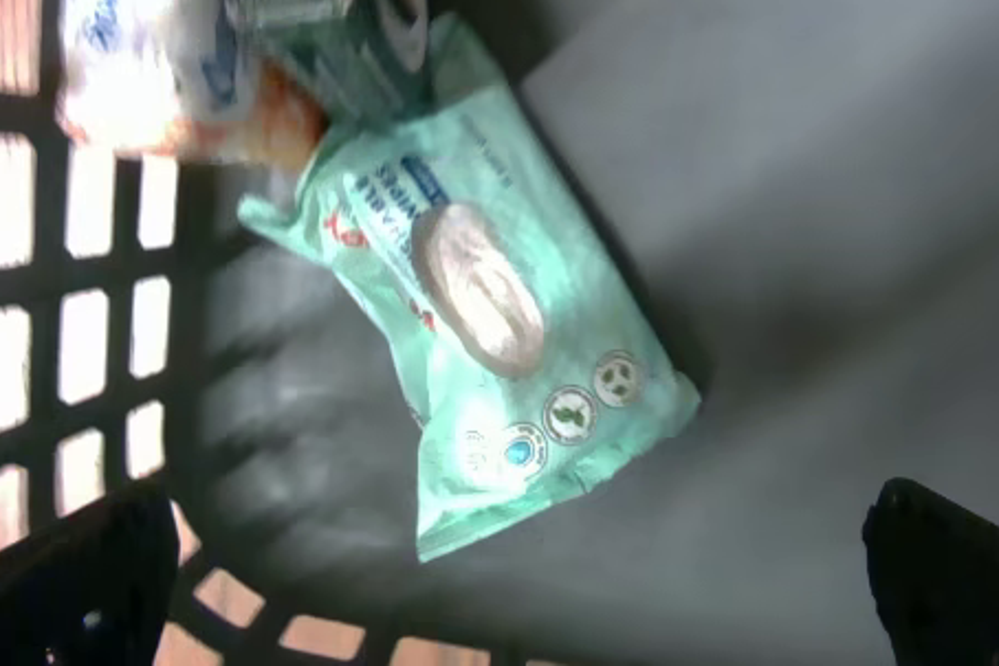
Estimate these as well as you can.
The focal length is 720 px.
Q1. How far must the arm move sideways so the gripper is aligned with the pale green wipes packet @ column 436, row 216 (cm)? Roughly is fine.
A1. left by 2 cm

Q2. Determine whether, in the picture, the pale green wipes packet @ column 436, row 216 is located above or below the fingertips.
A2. above

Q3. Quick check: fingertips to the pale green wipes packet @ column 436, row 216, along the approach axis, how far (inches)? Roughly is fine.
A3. 4 in

